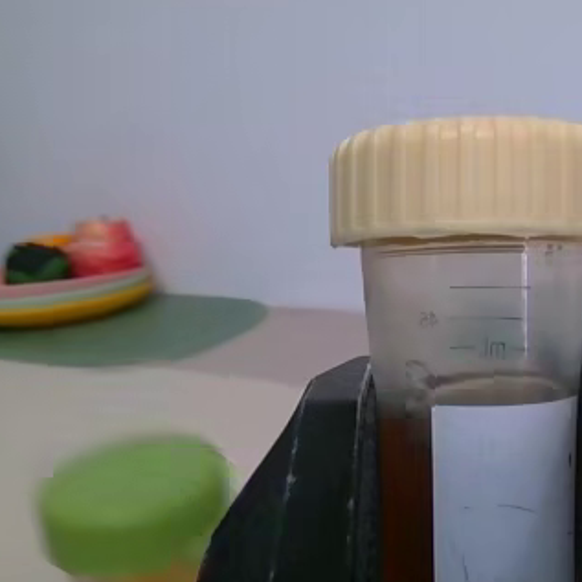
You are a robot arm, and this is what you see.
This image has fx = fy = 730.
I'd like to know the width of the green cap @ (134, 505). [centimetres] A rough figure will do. It measures about 3 cm.
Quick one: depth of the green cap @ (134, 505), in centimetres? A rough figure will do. It's 13 cm away.
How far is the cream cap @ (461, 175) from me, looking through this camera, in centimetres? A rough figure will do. The camera is 7 cm from the cream cap @ (461, 175).
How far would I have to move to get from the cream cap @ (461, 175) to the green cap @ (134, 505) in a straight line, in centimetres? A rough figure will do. Looks like 9 cm.
